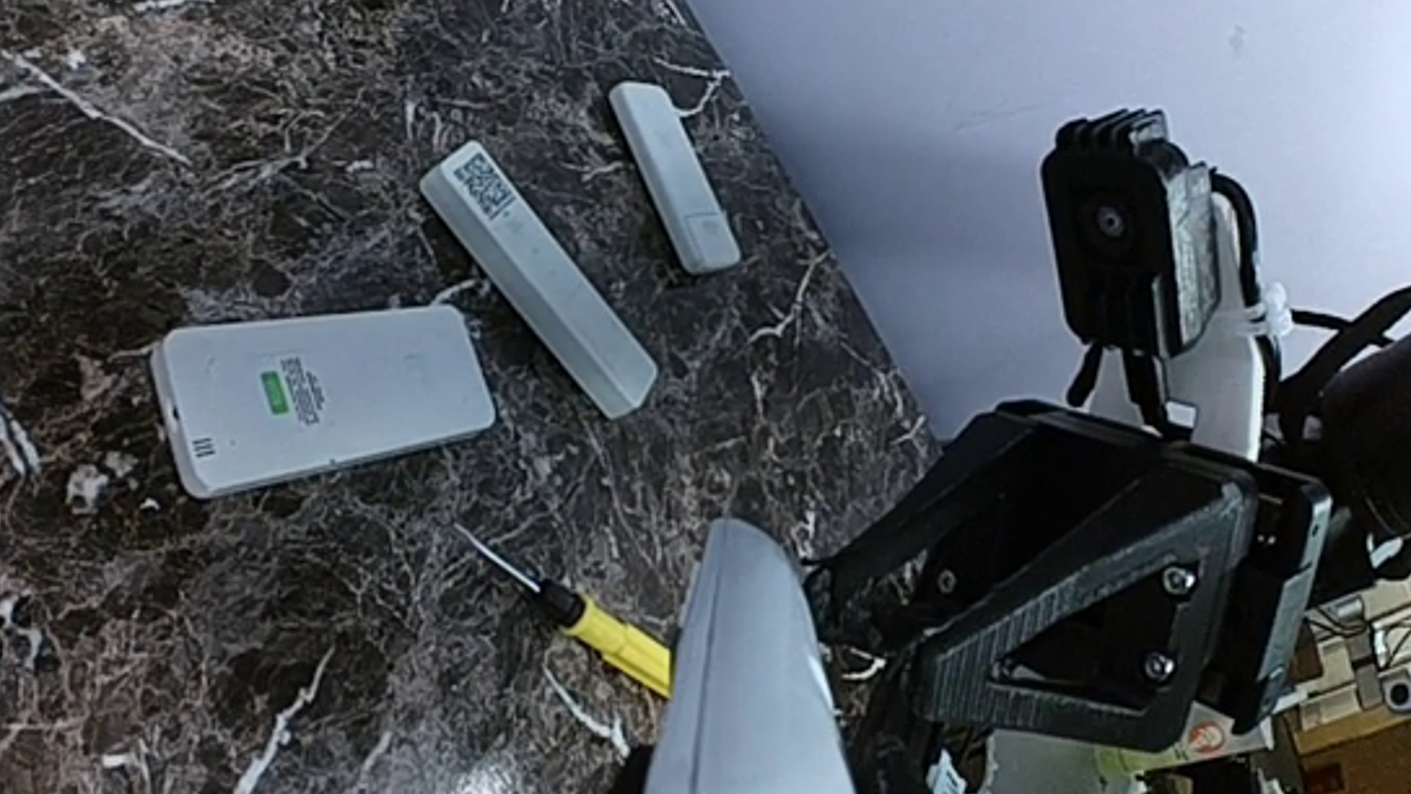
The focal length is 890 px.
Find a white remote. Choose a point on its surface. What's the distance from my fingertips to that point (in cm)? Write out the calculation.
Where the fingertips would meet: pixel (767, 778), depth ≈ 9.2 cm
White remote: pixel (654, 133), depth ≈ 55.7 cm
Forward = object depth − fingertip depth = 55.7 − 9.2 = 46.5 cm
Right of the fingertips ≈ -6.0 cm
Down from the fingertips ≈ -16.4 cm
Total distance = √(forward² + right² + down²) = √(46.5² + (-6.0)² + (-16.4)²) = 49.7 cm
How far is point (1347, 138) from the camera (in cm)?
62.1
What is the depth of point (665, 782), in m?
0.068
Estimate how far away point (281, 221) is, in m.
0.318
